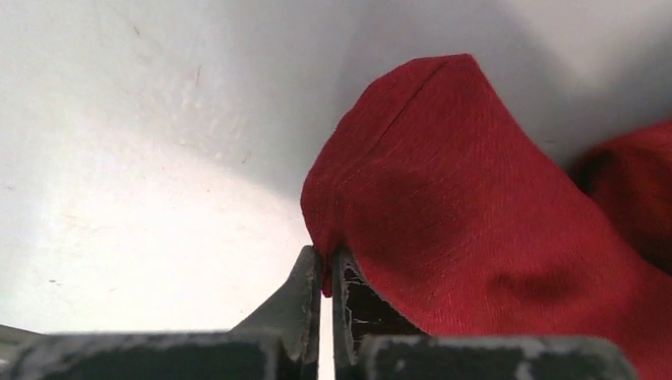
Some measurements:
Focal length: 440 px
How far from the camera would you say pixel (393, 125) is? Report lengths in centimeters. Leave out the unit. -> 12.9
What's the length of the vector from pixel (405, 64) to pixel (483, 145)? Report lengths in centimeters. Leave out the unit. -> 3.4
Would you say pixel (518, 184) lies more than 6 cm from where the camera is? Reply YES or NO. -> YES
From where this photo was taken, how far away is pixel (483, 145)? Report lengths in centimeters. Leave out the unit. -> 13.3
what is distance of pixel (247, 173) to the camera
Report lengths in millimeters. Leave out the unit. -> 151
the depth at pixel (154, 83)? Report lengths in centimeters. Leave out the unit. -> 13.1
